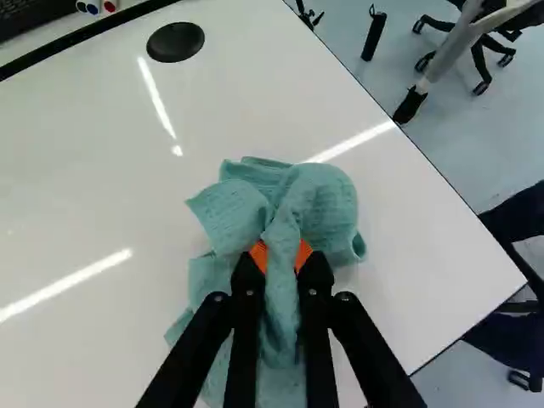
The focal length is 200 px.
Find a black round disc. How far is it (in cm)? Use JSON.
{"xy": [176, 42], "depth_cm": 30.5}
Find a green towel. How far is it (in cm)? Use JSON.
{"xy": [256, 210], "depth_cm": 15.1}
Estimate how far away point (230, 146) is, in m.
0.249
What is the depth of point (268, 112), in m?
0.264
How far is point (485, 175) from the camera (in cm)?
111.0
